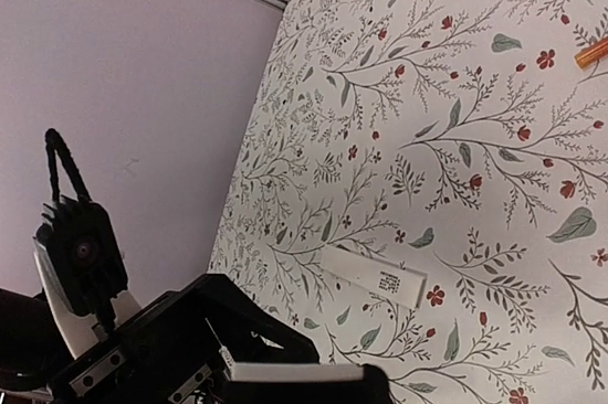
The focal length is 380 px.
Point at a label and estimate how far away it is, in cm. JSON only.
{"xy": [374, 276], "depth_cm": 34.2}
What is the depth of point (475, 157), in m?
0.272
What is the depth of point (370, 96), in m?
0.415
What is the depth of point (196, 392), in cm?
20.9
